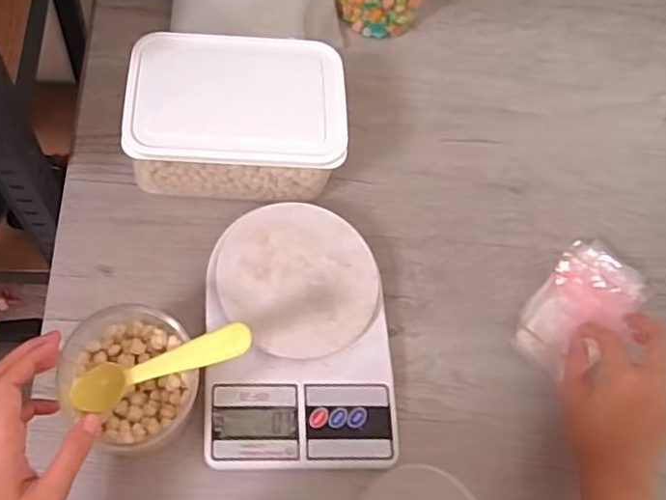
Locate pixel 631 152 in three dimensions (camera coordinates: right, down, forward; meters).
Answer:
(0.304, -0.107, 0.694)

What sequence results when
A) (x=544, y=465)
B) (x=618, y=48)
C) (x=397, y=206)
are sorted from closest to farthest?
(x=544, y=465) < (x=397, y=206) < (x=618, y=48)

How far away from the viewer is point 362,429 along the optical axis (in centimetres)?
50.3

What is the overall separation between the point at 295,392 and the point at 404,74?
1.193 ft

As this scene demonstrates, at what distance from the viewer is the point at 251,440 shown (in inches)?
19.06

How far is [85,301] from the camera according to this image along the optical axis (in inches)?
19.61

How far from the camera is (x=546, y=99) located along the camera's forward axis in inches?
27.33

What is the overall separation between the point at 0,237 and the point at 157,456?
1.536ft

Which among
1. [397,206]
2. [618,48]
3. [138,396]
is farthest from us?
[618,48]

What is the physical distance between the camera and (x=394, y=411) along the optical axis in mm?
514

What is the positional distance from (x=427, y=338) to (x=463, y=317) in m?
0.039

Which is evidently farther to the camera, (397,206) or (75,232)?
(397,206)

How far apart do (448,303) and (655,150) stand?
30.7cm

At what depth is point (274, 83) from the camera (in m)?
0.518

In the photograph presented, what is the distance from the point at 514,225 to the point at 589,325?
121 mm

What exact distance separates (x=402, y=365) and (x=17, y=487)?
12.45 inches

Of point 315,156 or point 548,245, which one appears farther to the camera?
point 548,245

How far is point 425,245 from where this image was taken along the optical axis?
0.596 meters

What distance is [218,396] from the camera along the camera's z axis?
483 mm

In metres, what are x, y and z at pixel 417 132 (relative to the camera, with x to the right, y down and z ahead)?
(0.083, -0.123, 0.642)

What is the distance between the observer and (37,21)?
21.05 inches

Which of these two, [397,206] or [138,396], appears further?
[397,206]

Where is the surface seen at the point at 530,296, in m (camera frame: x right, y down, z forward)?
(0.167, 0.038, 0.583)
